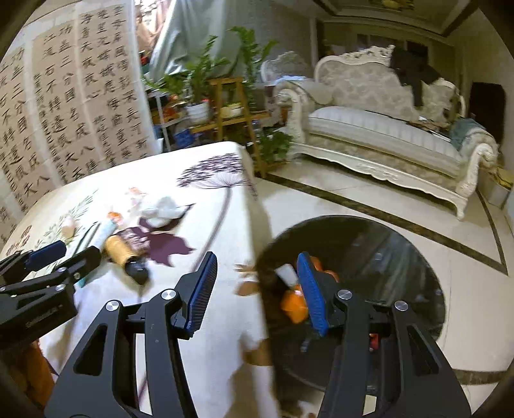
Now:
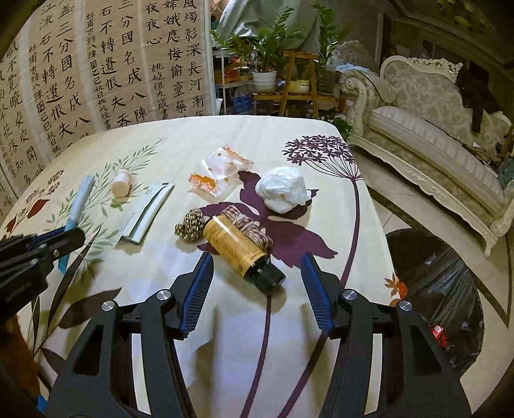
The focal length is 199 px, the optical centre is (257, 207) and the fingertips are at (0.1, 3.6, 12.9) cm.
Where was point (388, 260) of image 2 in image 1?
[244, 249]
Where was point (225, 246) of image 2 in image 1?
[113, 254]
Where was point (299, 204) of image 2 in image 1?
[172, 218]
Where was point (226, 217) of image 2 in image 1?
[119, 236]
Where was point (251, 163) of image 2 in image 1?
[147, 195]
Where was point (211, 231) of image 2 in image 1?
[107, 246]
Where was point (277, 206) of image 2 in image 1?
[154, 223]
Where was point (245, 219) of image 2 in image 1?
[132, 235]
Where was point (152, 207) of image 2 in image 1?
[84, 241]
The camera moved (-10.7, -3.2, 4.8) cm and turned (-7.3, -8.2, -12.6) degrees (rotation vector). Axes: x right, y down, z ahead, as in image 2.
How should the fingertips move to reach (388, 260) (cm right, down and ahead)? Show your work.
Match in image 1: (244, 249)
Lens distortion: too large to triangulate
Depth ~ 14.3 cm
Right of the camera ~ 11.6 cm
Down from the camera ~ 4.7 cm
Offset = (right, down, depth) - fingertips = (11.6, 4.7, 14.3) - (0.1, 3.6, 12.9) = (11.5, 1.1, 1.4) cm
Is that point where the fingertips would close? no
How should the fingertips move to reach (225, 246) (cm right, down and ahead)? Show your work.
Match in image 1: (113, 254)
Lens distortion: too large to triangulate
Depth ~ 13.8 cm
Right of the camera = (x - centre x) * depth / focal length = (225 - 257) * 13.8 / 199 = -2.2 cm
Down from the camera = (y - centre y) * depth / focal length = (246 - 207) * 13.8 / 199 = 2.7 cm
Offset = (right, down, depth) - fingertips = (-2.2, 2.7, 13.8) - (0.1, 3.6, 12.9) = (-2.3, -0.9, 0.9) cm
Is that point where the fingertips would close? maybe
